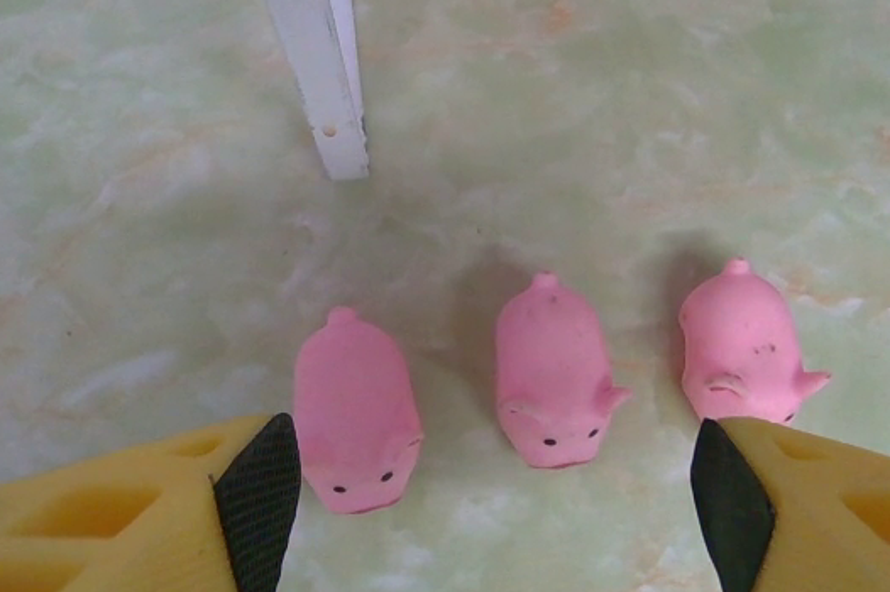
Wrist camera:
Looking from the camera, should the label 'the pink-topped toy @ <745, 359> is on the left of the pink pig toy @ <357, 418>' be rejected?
yes
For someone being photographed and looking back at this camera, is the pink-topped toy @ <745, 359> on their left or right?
left
